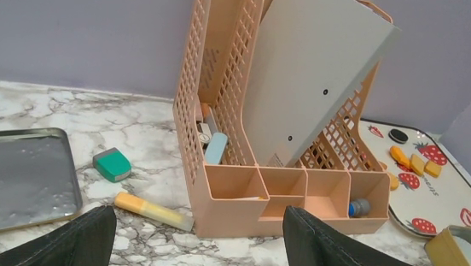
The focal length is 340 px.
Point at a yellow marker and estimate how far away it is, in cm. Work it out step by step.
Position in the image: (124, 200)
Edge pixels: (116, 197), (192, 224)
Size in the image = √((192 - 116)² + (224 - 197)²) = 81 px
Real size ≈ 11.6 cm
Distance = focal length × real size / size in the image = 340 × 11.6 / 81 = 48.7 cm
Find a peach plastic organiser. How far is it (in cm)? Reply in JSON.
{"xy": [229, 22], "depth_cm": 58.7}
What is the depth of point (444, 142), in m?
0.922
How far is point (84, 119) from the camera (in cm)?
60.7
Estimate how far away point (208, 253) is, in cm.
47.4
